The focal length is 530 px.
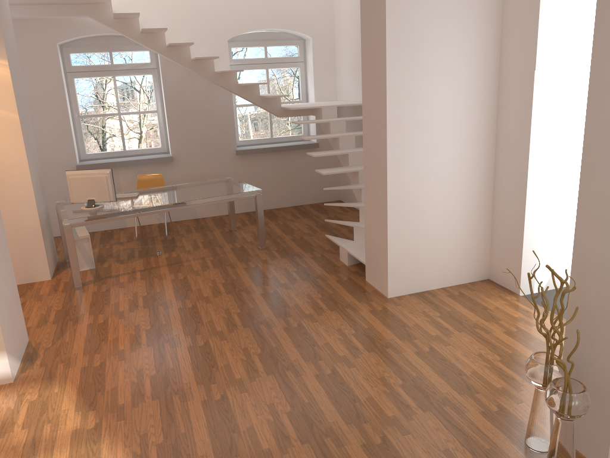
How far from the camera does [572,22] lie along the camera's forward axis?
170 inches

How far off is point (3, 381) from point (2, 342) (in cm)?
32

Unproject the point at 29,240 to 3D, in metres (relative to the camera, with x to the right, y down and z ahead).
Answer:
(-3.00, 0.13, 5.74)

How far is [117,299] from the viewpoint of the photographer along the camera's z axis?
17.3 feet

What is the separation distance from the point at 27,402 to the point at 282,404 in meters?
1.77

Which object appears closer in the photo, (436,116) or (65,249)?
(436,116)

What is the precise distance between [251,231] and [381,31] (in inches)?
145

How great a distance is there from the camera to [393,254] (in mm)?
4868

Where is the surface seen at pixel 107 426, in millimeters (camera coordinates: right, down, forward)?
(-1241, 1237, 3320)

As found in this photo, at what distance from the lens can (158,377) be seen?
12.6ft

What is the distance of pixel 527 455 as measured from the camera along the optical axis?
288 cm

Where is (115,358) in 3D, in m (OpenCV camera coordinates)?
(-1.48, 1.01, 4.14)

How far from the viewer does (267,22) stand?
7.82m

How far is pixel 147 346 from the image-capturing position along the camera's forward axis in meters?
4.29

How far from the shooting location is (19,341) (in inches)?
166

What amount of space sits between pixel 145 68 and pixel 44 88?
1.42 meters

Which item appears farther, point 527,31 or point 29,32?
point 29,32

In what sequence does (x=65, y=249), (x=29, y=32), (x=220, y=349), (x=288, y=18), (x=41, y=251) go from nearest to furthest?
(x=220, y=349), (x=41, y=251), (x=65, y=249), (x=29, y=32), (x=288, y=18)

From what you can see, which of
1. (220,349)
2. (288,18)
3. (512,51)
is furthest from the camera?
(288,18)

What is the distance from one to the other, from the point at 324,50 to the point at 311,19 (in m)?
0.50

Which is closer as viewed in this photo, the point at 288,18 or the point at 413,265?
the point at 413,265

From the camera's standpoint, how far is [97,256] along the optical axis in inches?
262

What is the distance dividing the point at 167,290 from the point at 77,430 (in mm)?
2227
